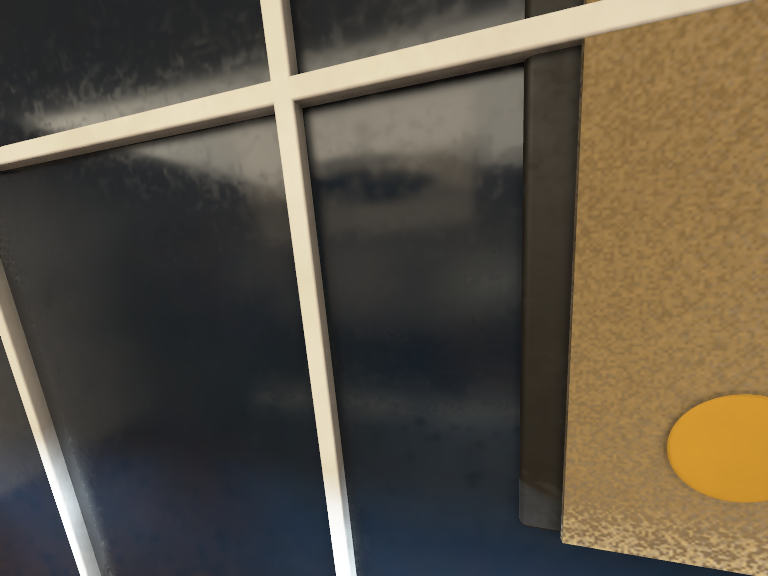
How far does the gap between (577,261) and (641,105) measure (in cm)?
18.9

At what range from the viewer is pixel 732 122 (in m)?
0.312

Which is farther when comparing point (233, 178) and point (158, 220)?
point (158, 220)

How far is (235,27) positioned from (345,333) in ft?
1.725

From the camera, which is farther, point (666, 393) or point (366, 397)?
point (366, 397)

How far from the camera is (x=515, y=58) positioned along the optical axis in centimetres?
35.7

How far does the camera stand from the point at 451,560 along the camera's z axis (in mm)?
542

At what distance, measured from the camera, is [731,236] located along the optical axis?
331 mm

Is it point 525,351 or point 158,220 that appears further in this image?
point 158,220

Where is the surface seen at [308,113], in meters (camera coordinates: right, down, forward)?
(-0.120, -0.276, 0.443)

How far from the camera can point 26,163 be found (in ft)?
1.944

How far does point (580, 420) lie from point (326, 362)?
0.406 metres

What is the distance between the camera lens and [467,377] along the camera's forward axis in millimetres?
464

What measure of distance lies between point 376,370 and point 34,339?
0.904 meters

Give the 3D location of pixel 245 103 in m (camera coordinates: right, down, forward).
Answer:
(-0.216, -0.288, 0.437)

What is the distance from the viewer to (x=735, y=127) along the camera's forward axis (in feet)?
1.023

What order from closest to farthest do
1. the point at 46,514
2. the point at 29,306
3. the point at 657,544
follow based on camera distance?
the point at 657,544, the point at 29,306, the point at 46,514

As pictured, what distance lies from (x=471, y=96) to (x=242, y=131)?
0.372 m

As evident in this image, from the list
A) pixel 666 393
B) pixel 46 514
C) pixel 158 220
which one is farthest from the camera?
pixel 46 514

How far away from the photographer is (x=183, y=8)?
45.9 cm

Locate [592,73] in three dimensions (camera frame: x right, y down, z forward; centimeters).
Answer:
(24.7, -25.5, 33.2)

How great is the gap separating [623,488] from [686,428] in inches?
4.98

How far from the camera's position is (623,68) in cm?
32.5
